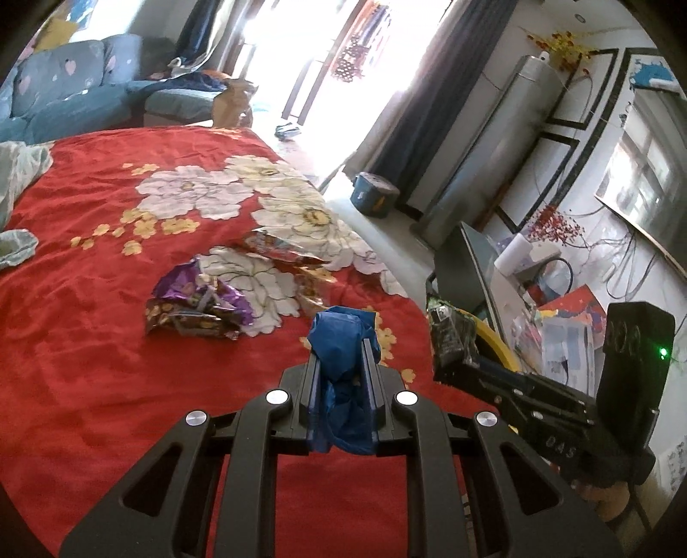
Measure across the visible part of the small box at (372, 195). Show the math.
Physical span ≈ 31.0 cm
Edges: (354, 189), (394, 202)
Span in pixels = √((394 − 354)² + (202 − 189)²) = 42 px
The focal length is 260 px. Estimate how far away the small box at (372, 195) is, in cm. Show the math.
Depth = focal length × physical span / span in pixels = 260 × 31.0 / 42 = 191.9 cm
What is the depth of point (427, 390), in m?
0.227
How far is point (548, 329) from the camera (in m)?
0.667
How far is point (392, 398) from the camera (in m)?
0.081
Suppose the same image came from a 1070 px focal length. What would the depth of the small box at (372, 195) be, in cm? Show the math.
Depth = focal length × physical span / span in pixels = 1070 × 31.0 / 42 = 789.8 cm
